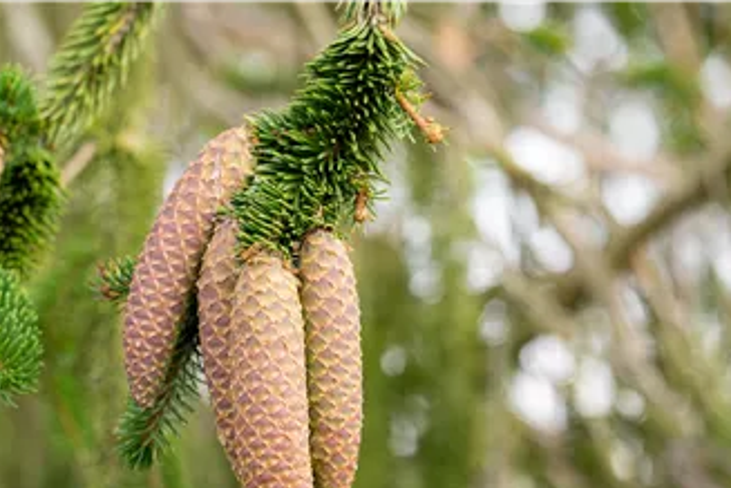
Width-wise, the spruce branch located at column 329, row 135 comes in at 51mm.
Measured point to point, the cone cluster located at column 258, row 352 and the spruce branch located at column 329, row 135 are 96mm apart.
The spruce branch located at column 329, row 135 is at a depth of 687mm.
